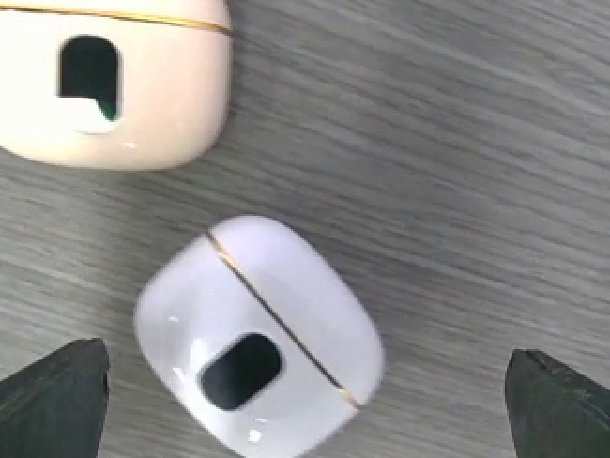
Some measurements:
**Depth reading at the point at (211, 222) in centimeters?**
17.5

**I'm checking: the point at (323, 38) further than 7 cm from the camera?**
yes

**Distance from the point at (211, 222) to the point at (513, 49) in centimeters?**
8.3

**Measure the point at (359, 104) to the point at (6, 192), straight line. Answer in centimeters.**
8.4

